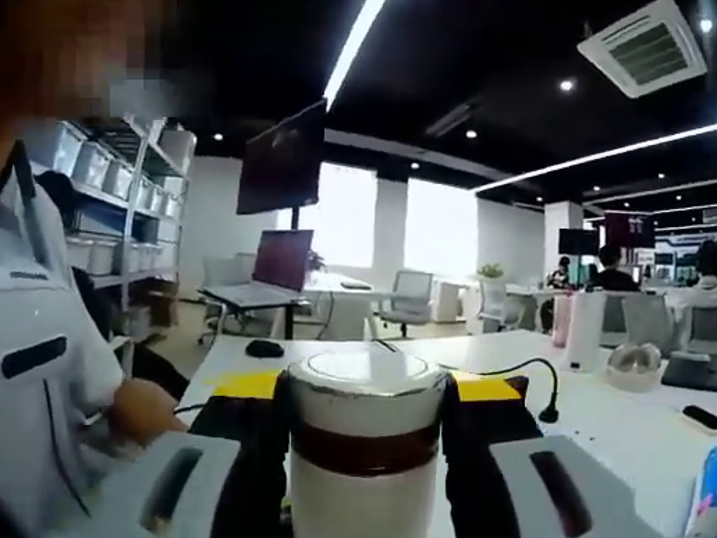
Input: What depth would a depth sensor at the camera report for the spot at 493,204 (meters)? Tell me briefly.
Output: I'd say 5.64 m.
Input: I'm trying to figure out how much farther back the spot at 430,126 is than the spot at 277,183. Any idea (meters)? Tell me briefly.
Output: About 2.78 m.
Input: Checking: how far is the spot at 487,127 from my camera right now (meters)? Tell me briefly.
Output: 3.50 m.
Input: Estimate depth: the spot at 422,24. I need it in meters. Tell me briefly.
Output: Roughly 1.84 m.
Input: Depth to the spot at 574,78, please. I need it in meters. Tell me briefly.
Output: Roughly 1.91 m.
Input: So how far is the spot at 277,183 from the spot at 430,126 (meters)? Tell me briefly.
Output: ~3.54 m
Input: Along the viewing direction, how far away is the spot at 446,43 (meters)? Tell me briefly.
Output: Looks like 2.04 m.
Input: Please estimate how far the spot at 446,43 lies from the spot at 574,78. I need it in meters. Tell me briefly.
Output: About 1.43 m.
